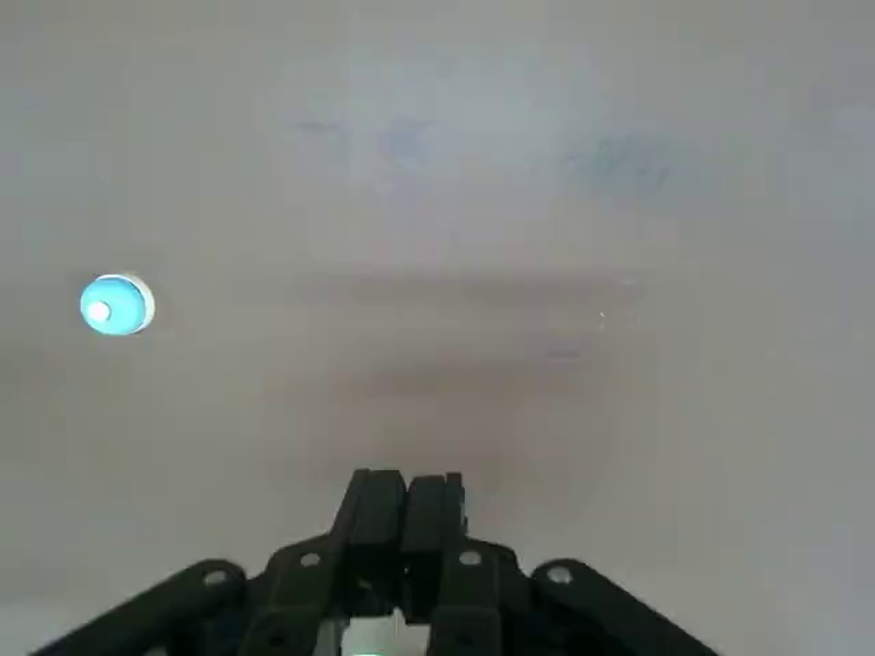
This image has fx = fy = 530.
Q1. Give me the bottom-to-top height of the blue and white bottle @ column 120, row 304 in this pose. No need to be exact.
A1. It's 0.04 m tall.

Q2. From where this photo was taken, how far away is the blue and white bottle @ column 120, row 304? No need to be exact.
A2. Maybe 0.51 m.

